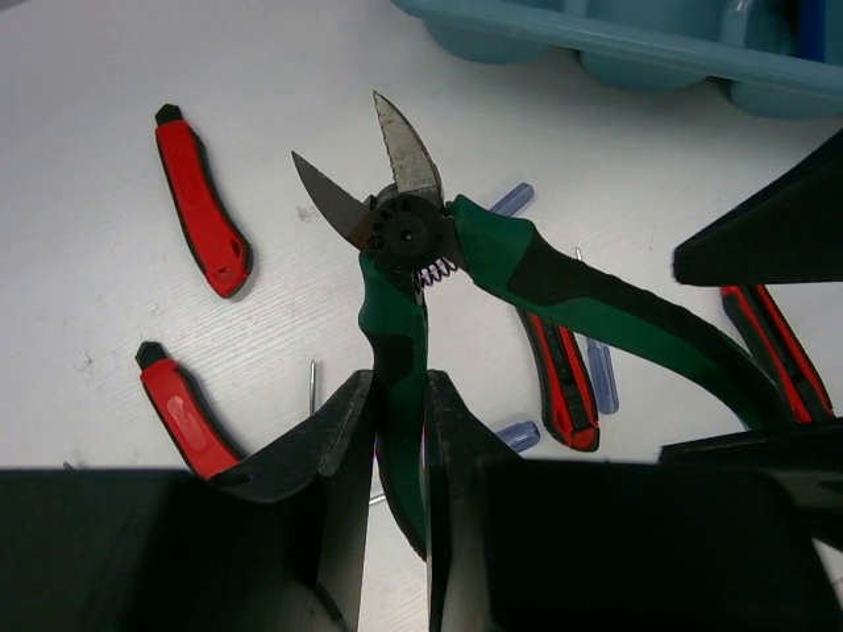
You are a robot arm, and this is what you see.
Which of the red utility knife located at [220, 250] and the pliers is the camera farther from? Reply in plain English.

Between the red utility knife located at [220, 250] and the pliers, the more distant from the lens is the red utility knife.

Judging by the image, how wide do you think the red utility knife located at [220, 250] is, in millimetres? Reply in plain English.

In reality, the red utility knife located at [220, 250] is 32 mm wide.

